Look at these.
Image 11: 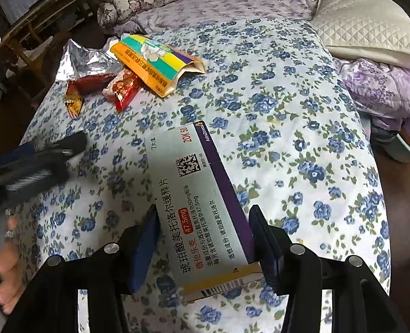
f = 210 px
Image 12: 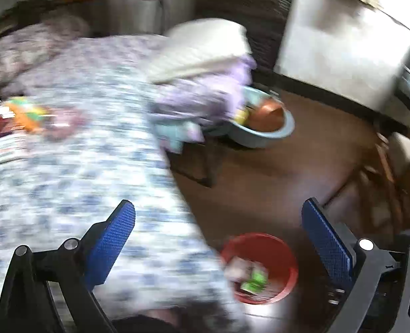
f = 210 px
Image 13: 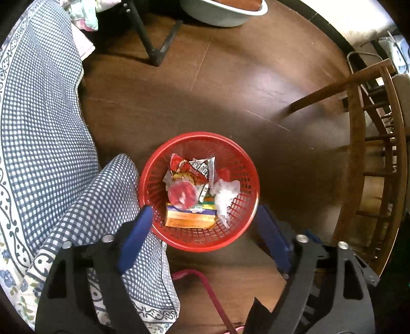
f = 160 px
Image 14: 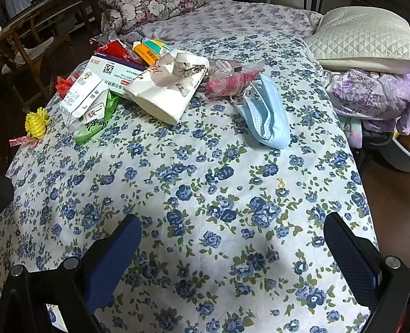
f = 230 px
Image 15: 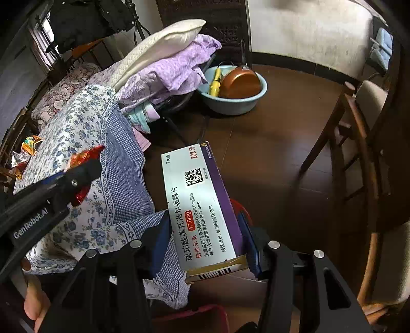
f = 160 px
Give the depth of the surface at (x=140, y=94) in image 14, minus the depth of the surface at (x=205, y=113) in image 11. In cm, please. 3.6 cm
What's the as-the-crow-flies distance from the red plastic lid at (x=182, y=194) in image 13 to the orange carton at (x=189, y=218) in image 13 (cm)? 5.4 cm
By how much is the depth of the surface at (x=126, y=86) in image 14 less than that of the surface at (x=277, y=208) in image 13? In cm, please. 25.8 cm
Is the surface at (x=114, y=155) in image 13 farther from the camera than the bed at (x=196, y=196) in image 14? Yes
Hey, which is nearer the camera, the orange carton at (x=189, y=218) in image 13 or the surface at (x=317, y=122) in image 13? The orange carton at (x=189, y=218) in image 13
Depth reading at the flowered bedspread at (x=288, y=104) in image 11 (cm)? 17.7 cm
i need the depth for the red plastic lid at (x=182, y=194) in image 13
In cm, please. 27.8 cm
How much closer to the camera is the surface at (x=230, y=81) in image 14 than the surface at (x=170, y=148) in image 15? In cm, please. 57.1 cm
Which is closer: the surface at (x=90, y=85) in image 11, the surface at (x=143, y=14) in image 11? The surface at (x=90, y=85) in image 11
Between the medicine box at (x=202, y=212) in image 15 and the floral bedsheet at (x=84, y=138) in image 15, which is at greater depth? The floral bedsheet
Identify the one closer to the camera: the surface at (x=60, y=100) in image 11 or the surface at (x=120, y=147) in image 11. The surface at (x=120, y=147) in image 11
